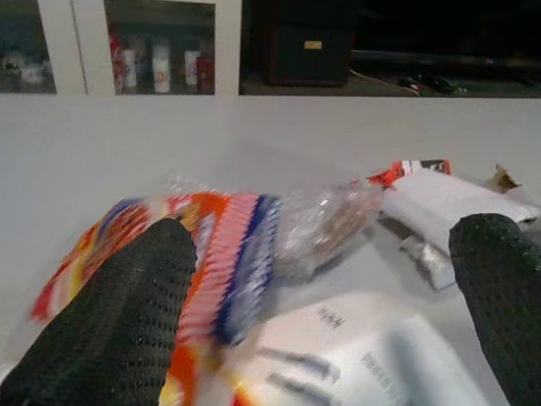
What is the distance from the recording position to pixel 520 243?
0.077m

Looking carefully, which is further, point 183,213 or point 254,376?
point 183,213

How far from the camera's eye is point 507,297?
7.4 cm

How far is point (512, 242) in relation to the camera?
0.256 feet

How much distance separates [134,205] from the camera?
0.848 feet

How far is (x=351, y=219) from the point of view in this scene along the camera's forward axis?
27.9cm

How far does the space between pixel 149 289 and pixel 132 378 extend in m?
0.015

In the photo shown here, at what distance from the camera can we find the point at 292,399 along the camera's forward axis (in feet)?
0.522

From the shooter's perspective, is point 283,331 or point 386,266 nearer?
point 283,331

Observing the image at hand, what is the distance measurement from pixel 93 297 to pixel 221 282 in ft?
0.401

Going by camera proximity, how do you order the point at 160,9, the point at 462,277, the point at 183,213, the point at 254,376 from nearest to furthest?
the point at 462,277 < the point at 254,376 < the point at 183,213 < the point at 160,9

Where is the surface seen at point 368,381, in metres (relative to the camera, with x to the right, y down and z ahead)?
(0.042, 0.077, 0.170)

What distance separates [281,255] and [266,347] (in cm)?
7.0

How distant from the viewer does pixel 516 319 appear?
0.071m

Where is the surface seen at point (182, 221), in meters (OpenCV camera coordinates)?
(-0.049, 0.010, 0.233)

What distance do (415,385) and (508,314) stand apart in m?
0.116

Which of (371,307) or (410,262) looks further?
(410,262)

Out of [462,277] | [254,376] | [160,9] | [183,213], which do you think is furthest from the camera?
[160,9]

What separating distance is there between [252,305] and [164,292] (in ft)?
0.343

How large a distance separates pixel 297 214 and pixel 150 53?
868 mm

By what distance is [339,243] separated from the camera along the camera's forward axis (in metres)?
0.267

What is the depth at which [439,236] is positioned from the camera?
0.840 ft

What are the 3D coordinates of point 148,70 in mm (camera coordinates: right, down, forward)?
(-299, -327, 1011)
